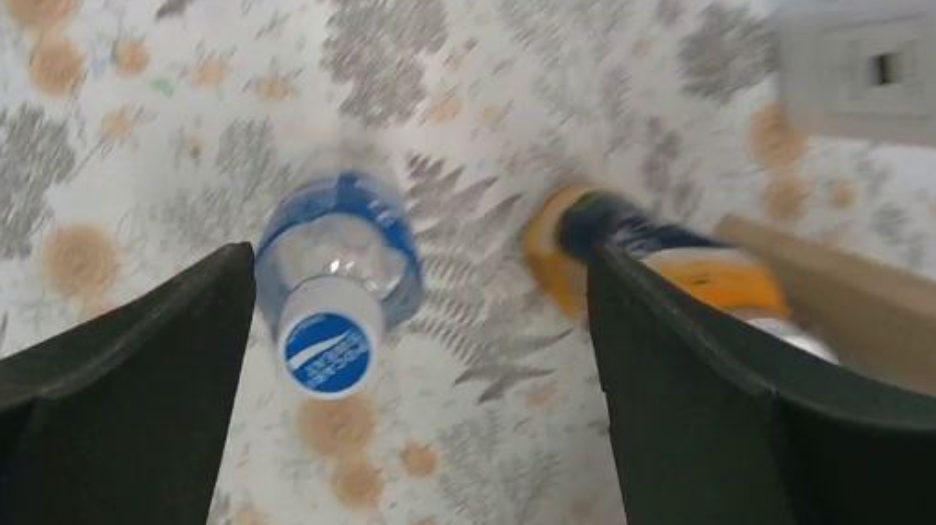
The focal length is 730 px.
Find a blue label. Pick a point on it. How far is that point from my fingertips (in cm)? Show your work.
Where the fingertips would meet: pixel (419, 259), depth ≈ 14.9 cm
Blue label: pixel (328, 350), depth ≈ 20.4 cm
Forward = object depth − fingertip depth = 20.4 − 14.9 = 5.5 cm
Right of the fingertips ≈ -2.6 cm
Down from the fingertips ≈ 3.3 cm
Total distance = √(forward² + right² + down²) = √(5.5² + (-2.6)² + 3.3²) = 6.9 cm
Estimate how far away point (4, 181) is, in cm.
38.9
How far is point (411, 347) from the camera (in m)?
0.42
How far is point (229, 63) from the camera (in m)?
0.40
